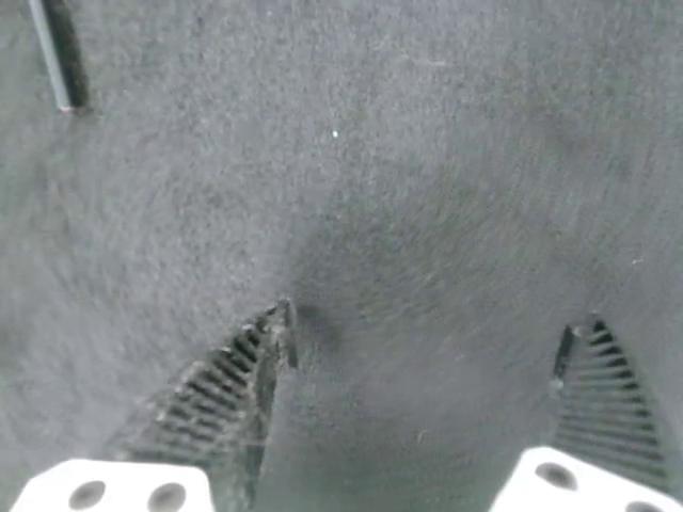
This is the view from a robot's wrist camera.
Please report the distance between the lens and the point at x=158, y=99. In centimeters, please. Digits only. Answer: 11.1
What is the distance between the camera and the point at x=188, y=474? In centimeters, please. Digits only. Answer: 7.2
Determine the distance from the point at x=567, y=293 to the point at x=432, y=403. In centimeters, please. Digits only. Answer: 5.1
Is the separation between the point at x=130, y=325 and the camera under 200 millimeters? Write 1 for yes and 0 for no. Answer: 1
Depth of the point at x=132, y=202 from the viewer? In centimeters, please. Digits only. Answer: 11.6
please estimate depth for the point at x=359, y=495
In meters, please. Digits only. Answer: 0.150
